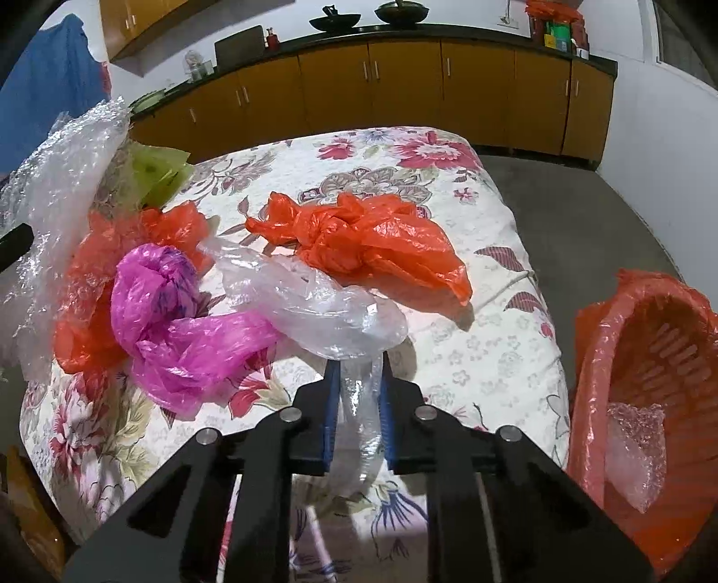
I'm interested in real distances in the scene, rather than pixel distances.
As the crow flies, the point at [284, 310] to the point at [288, 100] is 162.8 cm.
Looking through the camera, the point at [206, 419] is about 12.1 cm away.
The point at [284, 310] sits 12.5 cm from the camera.
The distance of the point at [286, 227] from the point at [168, 368] is about 11.6 cm.
Of the point at [353, 497] and the point at [531, 89], the shallower in depth is the point at [353, 497].
distance from the point at [531, 89] to the point at [353, 497] is roughly 181.1 cm
From the viewpoint of this photo, the point at [168, 368] is 11.9 cm away.
